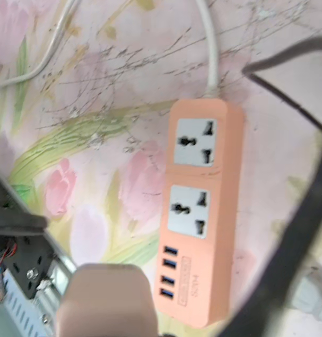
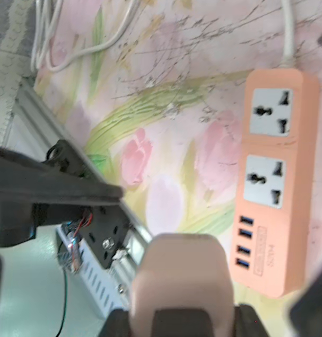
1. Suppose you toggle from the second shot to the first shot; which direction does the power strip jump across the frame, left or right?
left
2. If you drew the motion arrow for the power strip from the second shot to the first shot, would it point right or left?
left
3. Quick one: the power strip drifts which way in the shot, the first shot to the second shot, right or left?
right
